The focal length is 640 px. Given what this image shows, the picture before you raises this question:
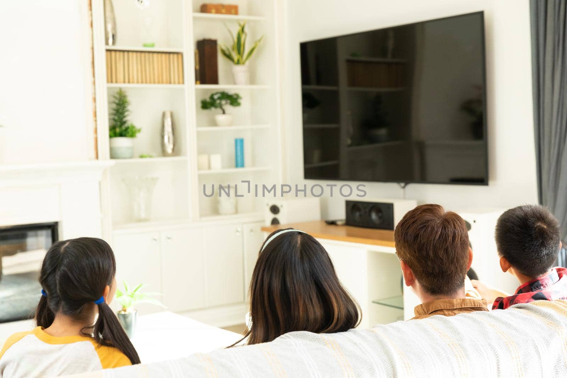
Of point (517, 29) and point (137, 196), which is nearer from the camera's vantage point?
point (517, 29)

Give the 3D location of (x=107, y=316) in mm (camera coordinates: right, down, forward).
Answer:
(-446, 323, 1622)

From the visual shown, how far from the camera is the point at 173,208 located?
4.84 metres

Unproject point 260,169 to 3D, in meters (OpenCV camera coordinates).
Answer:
(-0.18, -0.15, 4.98)

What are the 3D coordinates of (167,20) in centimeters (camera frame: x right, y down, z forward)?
(-87, -127, 480)

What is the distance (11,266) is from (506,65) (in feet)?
10.4

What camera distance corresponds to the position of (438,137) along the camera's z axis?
3.70 m

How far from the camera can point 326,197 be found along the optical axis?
4812 mm

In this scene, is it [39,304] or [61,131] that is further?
[61,131]

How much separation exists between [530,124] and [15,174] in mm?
2946

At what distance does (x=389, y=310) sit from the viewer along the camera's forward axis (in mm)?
3814

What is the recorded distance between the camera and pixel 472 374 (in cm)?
106

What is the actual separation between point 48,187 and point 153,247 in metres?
0.82

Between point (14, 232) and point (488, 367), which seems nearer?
point (488, 367)

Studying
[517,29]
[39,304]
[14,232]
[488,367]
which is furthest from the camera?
[14,232]

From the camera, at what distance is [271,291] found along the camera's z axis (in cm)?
143

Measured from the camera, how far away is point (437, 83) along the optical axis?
3.67 meters

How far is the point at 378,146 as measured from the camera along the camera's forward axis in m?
4.10

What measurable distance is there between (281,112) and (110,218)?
157 cm

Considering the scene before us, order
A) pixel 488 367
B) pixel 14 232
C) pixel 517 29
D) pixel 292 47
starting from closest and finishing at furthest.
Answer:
pixel 488 367
pixel 517 29
pixel 14 232
pixel 292 47

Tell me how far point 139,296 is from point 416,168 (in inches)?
76.2

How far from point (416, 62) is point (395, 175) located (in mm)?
700

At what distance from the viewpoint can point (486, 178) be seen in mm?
3441
